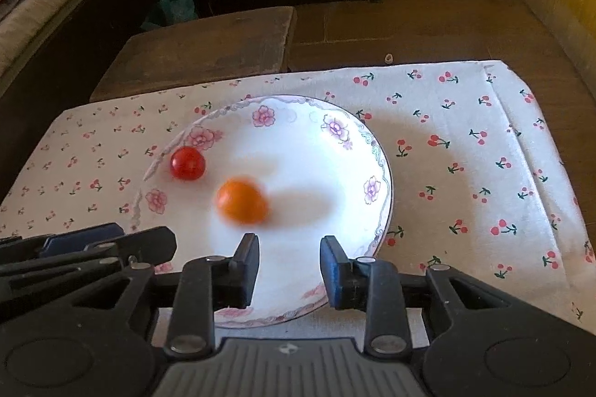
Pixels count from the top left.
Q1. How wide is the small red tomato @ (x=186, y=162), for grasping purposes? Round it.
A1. approx. 3 cm

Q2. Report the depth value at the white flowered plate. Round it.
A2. approx. 26 cm

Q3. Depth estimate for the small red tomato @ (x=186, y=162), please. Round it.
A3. approx. 26 cm

